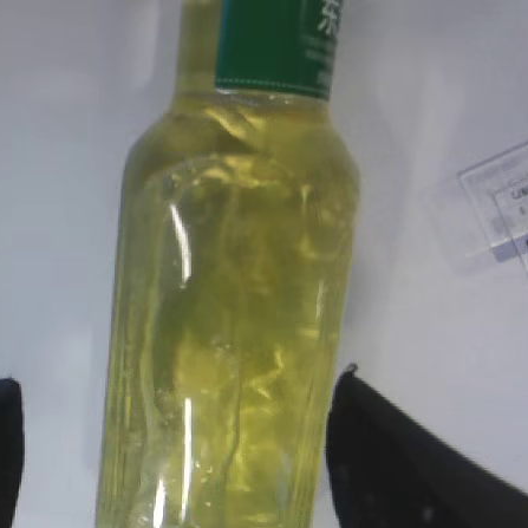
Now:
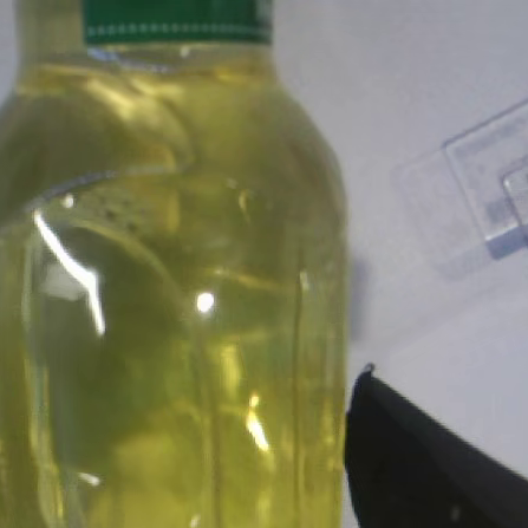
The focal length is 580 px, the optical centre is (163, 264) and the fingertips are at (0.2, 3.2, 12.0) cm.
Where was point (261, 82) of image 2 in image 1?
[317, 121]
